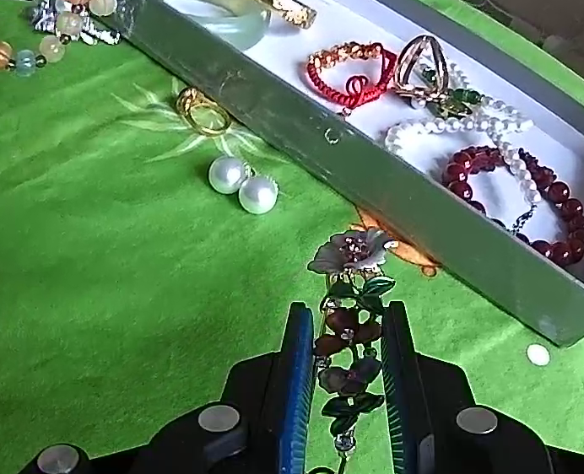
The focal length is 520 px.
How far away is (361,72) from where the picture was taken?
27.2cm

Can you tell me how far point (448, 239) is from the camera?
0.185 meters

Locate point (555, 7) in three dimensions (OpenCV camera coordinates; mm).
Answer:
(542, -474, 904)

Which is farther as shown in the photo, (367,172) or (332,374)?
(367,172)

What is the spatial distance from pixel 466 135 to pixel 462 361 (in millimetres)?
138

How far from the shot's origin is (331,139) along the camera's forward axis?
0.192 metres

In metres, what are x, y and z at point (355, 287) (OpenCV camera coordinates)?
(0.015, 0.012, 0.127)

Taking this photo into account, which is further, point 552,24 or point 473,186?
point 552,24

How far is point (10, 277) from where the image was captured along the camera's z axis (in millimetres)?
143

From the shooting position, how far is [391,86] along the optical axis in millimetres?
263

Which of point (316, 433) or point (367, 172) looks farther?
point (367, 172)

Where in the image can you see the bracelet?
[38,34]

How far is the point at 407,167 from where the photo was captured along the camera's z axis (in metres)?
0.178

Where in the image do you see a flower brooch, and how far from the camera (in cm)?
[352,257], 13.0 cm

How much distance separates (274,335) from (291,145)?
82 millimetres

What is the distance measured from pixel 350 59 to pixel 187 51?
4.10 inches

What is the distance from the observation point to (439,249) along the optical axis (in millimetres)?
190

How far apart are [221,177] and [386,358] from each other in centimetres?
10.4

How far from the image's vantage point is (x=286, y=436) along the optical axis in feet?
0.252
